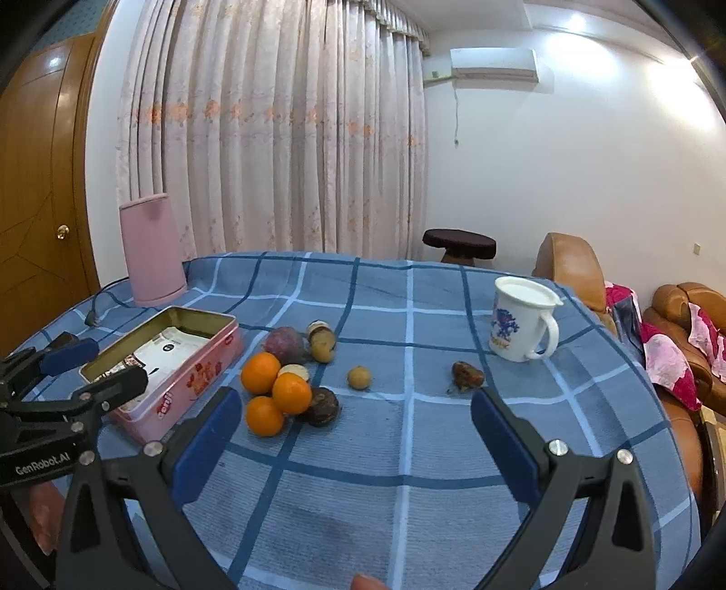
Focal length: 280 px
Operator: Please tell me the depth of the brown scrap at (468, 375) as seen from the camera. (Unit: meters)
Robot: 0.281m
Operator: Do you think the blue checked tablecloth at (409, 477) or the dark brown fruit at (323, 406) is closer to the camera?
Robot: The blue checked tablecloth
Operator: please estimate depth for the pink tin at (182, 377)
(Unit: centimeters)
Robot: 24.4cm
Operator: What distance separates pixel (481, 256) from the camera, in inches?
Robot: 77.7in
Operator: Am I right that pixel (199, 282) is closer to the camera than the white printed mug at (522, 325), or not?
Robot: No
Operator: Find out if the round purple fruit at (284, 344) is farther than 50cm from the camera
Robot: No
